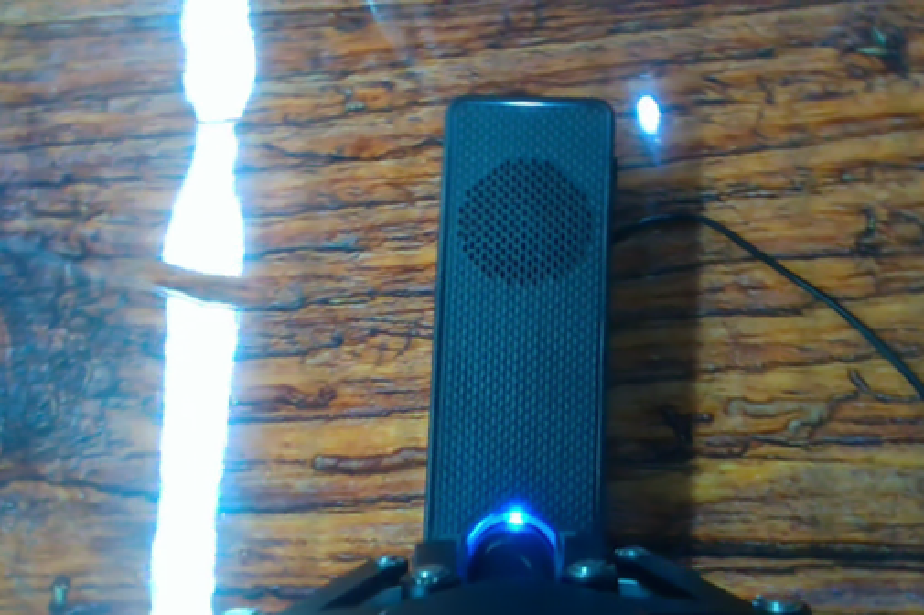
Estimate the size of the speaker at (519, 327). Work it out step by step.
Real span ≈ 13.6 cm
Endpoints: (514, 508), (527, 98)
Apparent span = sqrt((527 - 514)^2 + (508 - 98)^2) = 410 px
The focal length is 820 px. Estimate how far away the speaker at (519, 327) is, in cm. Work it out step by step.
Distance from the camera = focal length * real span / apparent span = 820 * 13.6 / 410 = 27.2 cm
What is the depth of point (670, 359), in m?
0.325
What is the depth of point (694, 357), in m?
0.324
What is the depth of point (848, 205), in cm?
32.5
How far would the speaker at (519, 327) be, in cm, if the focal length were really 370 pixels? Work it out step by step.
Distance from the camera = focal length * real span / apparent span = 370 * 13.6 / 410 = 12.3 cm
